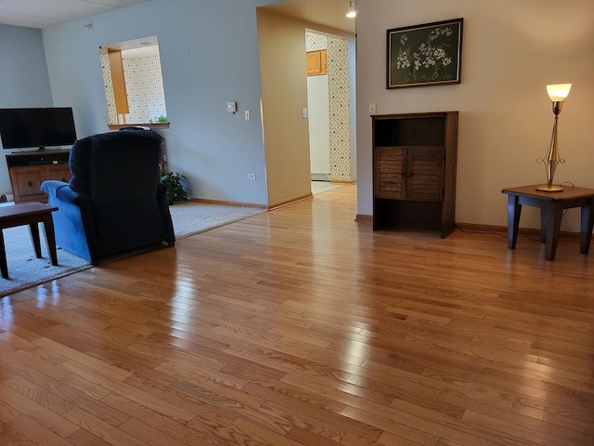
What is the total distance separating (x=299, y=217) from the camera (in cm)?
485

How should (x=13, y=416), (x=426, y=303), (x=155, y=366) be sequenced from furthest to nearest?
(x=426, y=303), (x=155, y=366), (x=13, y=416)

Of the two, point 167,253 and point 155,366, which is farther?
point 167,253

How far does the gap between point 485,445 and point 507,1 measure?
3402 mm

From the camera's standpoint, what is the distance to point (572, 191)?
10.4 ft

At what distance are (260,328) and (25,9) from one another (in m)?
5.92

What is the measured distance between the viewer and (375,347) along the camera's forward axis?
2.04 m

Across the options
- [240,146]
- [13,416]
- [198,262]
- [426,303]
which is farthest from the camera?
[240,146]

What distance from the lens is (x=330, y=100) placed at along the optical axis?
709 cm

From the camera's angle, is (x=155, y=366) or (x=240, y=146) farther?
(x=240, y=146)

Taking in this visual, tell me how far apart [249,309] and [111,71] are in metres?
5.46

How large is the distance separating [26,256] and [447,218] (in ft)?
12.0

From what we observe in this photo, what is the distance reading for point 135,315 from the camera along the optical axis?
250 cm

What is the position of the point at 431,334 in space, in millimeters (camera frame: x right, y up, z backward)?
(667, -552, -2137)

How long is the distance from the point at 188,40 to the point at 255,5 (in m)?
1.10

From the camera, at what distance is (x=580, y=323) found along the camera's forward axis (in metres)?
2.17

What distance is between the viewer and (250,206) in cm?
549

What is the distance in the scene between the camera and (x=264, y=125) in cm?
511

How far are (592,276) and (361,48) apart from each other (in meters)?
2.77

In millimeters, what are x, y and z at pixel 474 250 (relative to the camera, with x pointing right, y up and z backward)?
(1412, -217, -3410)

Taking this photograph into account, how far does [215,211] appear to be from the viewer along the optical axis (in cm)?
534

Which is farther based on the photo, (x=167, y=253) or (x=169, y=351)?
(x=167, y=253)

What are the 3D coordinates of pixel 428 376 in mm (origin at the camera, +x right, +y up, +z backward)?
(547, -639, -1787)
